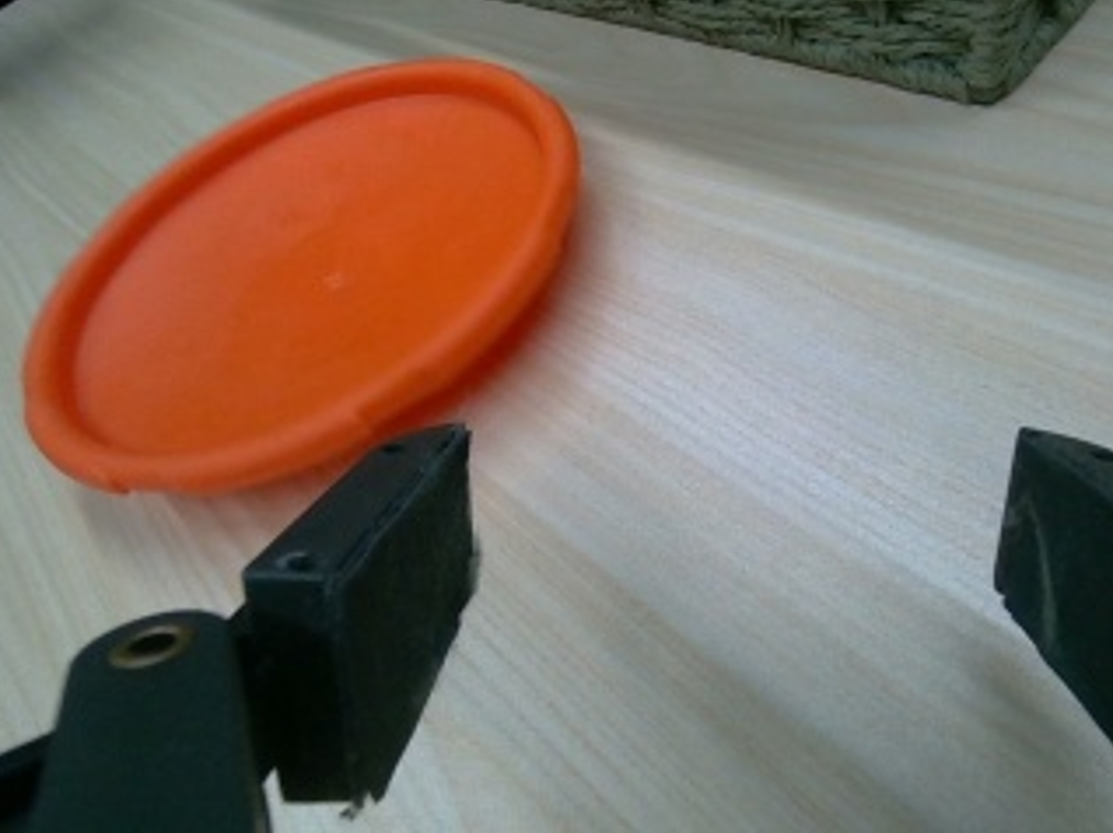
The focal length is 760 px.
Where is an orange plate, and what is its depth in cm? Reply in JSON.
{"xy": [302, 281], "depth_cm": 21.1}
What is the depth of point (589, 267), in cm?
18.9
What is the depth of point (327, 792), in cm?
6.5
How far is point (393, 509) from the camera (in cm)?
7.4
